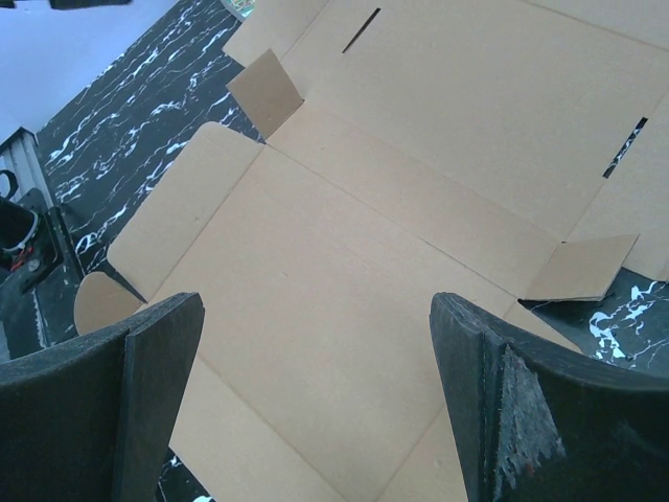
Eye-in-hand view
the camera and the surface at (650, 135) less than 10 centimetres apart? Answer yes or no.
no
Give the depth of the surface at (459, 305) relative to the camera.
I'd say 12.5 centimetres.
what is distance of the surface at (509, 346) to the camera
Roughly 9.1 centimetres.
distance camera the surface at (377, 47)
38.8 centimetres, roughly.
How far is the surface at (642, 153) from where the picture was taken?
Depth: 30.2 centimetres.
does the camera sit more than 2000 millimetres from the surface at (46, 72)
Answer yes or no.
no
